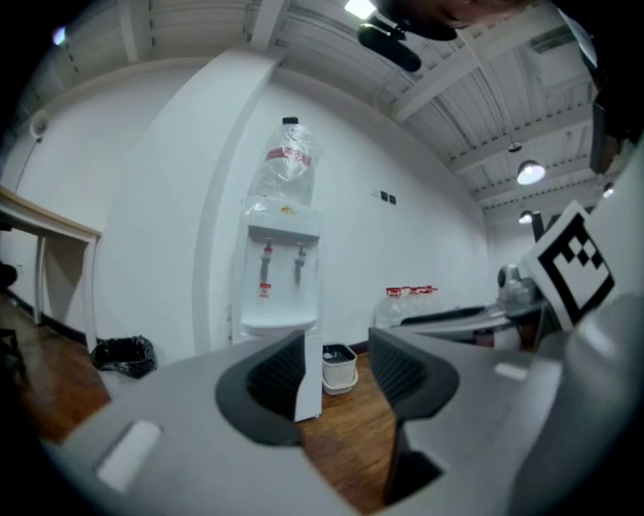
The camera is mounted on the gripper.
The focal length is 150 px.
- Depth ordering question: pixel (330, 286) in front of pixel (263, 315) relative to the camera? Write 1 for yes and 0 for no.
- 0
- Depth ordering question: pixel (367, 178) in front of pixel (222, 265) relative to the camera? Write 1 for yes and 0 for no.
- 0
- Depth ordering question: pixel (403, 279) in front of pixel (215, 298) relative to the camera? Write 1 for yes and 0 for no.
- 0
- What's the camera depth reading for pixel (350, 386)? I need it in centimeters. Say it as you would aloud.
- fifty-six centimetres
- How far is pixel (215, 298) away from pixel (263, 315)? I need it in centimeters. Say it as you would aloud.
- forty-four centimetres
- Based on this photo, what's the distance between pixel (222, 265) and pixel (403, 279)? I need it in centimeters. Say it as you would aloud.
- one hundred thirty-eight centimetres
